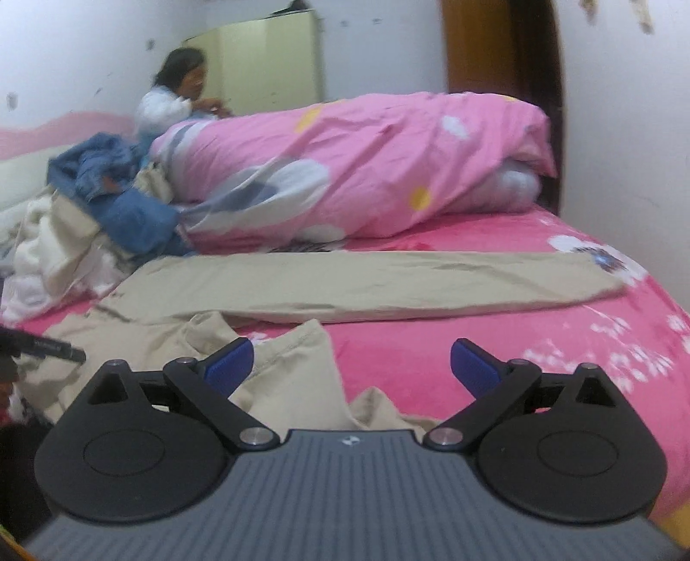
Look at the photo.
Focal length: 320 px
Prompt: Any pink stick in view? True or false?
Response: False

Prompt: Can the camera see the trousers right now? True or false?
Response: True

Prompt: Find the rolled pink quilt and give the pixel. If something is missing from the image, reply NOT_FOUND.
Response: 367,168

